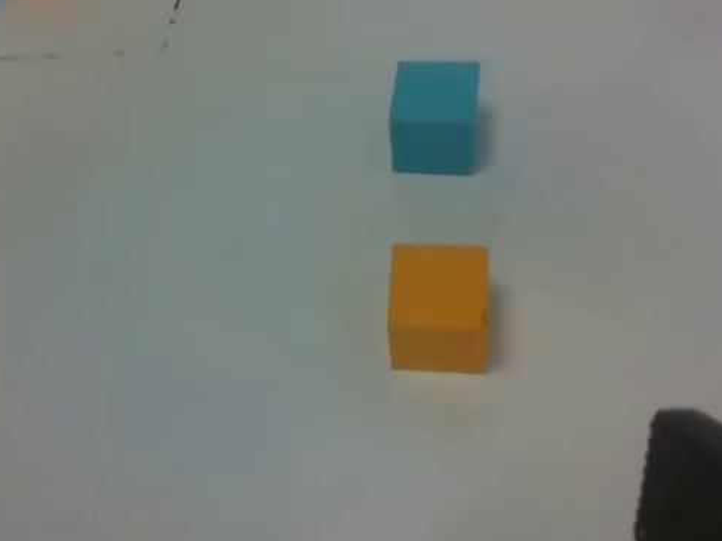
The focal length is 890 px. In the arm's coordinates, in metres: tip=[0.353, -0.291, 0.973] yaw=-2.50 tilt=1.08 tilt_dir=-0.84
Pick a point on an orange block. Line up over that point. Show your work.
Orange block: pixel (439, 292)
Where the gripper would land: below the image
Offset right in the image ≈ 0.035 m
Offset up in the image ≈ 0.157 m
Image right, in the arm's axes = (cos(yaw), sin(yaw)) = (cos(-2.50), sin(-2.50)) = (-0.801, -0.598)
Image up, in the arm's axes = (-sin(yaw), cos(yaw)) = (0.598, -0.801)
Move = offset right × image right + offset up × image up = 0.035 × (-0.801, -0.598) + 0.157 × (0.598, -0.801) = (0.066, -0.147) m
Target = tip + move = (0.353, -0.291) + (0.066, -0.147) = (0.419, -0.438) m
Distance to move = √(0.066² + (-0.147)²) = 0.161 m
Lined up already (within 0.02 m)? 0.161 ≥ 0.02, so no
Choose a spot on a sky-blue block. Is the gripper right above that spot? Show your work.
Sky-blue block: pixel (433, 119)
Where the gripper would land: below the image
Offset right in the image ≈ 0.045 m
Offset up in the image ≈ 0.249 m
Image right, in the arm's axes = (cos(yaw), sin(yaw)) = (cos(-2.50), sin(-2.50)) = (-0.801, -0.598)
Image up, in the arm's axes = (-sin(yaw), cos(yaw)) = (0.598, -0.801)
Move = offset right × image right + offset up × image up = 0.045 × (-0.801, -0.598) + 0.249 × (0.598, -0.801) = (0.113, -0.226) m
Target = tip + move = (0.353, -0.291) + (0.113, -0.226) = (0.466, -0.517) m
Distance to move = √(0.113² + (-0.226)²) = 0.253 m
Lined up (within 0.02 m)? 0.253 ≥ 0.02, so no
